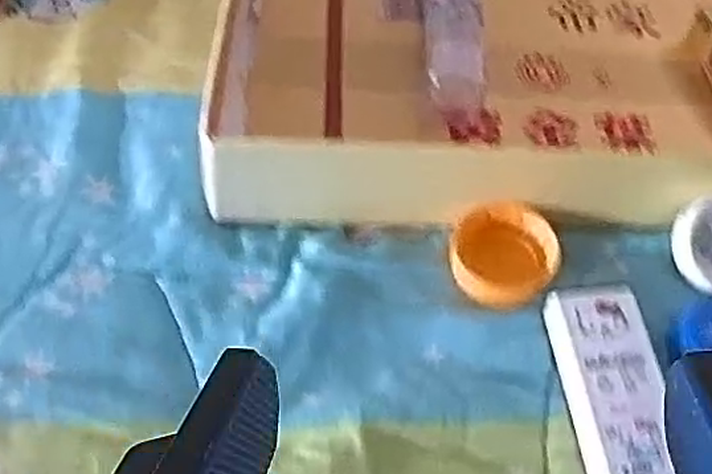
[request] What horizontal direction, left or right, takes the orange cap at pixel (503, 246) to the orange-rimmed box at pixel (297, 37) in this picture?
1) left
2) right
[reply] 1)
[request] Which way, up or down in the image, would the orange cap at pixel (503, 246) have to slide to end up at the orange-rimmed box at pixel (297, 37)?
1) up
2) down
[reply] 1)
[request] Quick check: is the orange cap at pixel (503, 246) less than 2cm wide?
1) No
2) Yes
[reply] 1)
